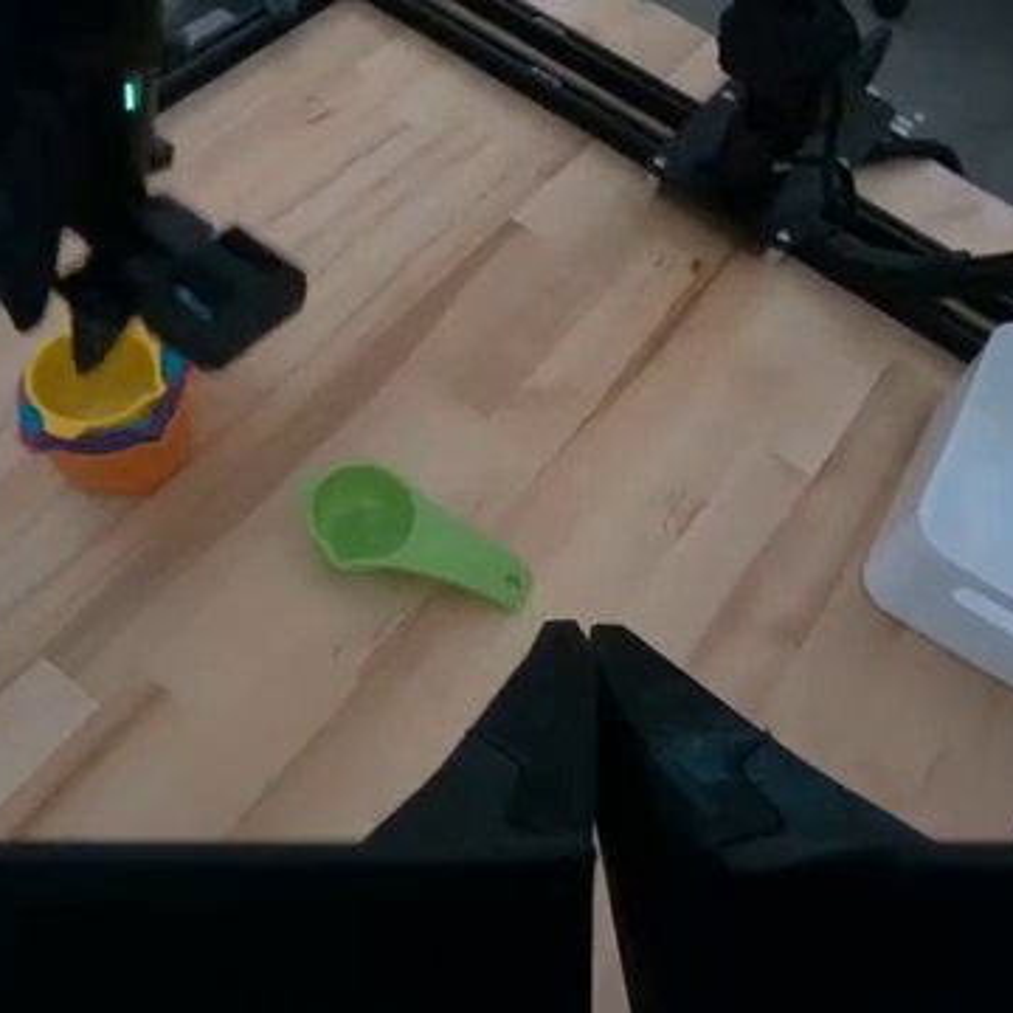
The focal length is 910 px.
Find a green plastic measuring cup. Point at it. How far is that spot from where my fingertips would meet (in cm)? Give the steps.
Where the fingertips would meet: pixel (600, 676), depth ≈ 11.0 cm
Green plastic measuring cup: pixel (381, 524), depth ≈ 50.5 cm
Ahead = object depth − fingertip depth = 50.5 − 11.0 = 39.5 cm
Right of the fingertips ≈ -8.4 cm
Down from the fingertips ≈ -1.4 cm
Straight-line distance = √(ahead² + right² + down²) = √(39.5² + (-8.4)² + (-1.4)²) = 40.4 cm
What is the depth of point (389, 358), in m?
0.582
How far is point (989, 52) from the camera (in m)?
2.389
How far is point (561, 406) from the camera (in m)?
0.584
